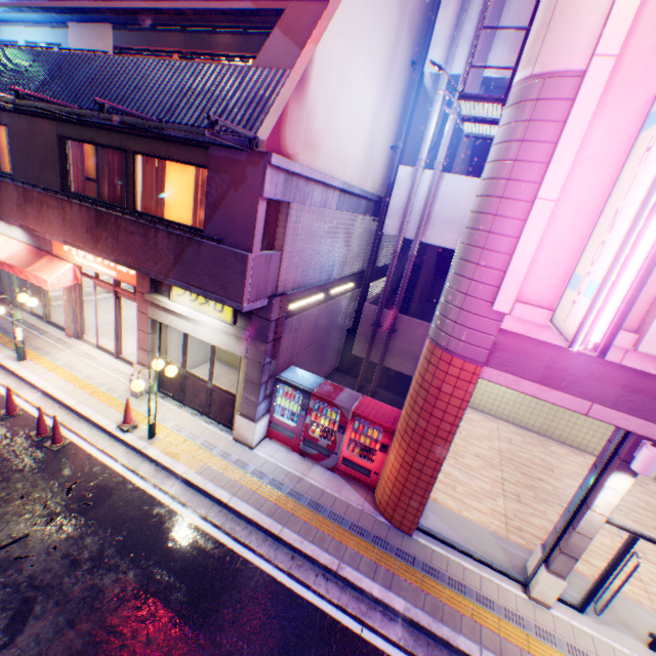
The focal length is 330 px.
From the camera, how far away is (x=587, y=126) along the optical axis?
4668mm

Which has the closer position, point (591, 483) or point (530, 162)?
point (530, 162)

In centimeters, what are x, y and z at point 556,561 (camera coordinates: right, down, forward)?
(447, 457, 643)

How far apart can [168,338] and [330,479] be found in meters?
6.65

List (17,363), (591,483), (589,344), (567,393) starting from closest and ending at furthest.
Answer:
1. (589,344)
2. (567,393)
3. (591,483)
4. (17,363)

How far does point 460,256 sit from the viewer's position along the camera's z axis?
6094mm

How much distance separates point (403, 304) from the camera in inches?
592

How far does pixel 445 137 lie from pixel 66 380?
13441mm

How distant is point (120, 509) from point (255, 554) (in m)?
3.05

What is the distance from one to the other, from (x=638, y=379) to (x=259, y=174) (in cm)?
723

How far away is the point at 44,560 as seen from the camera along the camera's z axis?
5.87 metres

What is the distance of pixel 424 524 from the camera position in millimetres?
7973

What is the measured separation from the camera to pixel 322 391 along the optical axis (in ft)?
28.5

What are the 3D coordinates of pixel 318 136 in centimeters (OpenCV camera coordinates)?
(-22, -423, 727)

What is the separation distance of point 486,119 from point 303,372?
7499mm

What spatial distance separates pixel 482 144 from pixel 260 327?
39.4ft

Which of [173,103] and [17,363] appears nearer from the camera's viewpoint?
[173,103]

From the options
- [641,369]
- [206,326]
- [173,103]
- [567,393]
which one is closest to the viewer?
[641,369]

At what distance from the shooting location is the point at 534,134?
4.95m

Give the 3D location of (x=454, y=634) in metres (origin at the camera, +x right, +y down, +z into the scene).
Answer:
(2.28, 5.53, 5.91)

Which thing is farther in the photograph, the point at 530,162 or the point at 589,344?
the point at 530,162

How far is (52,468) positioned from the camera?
7539 millimetres

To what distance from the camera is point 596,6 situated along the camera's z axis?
4.34 meters
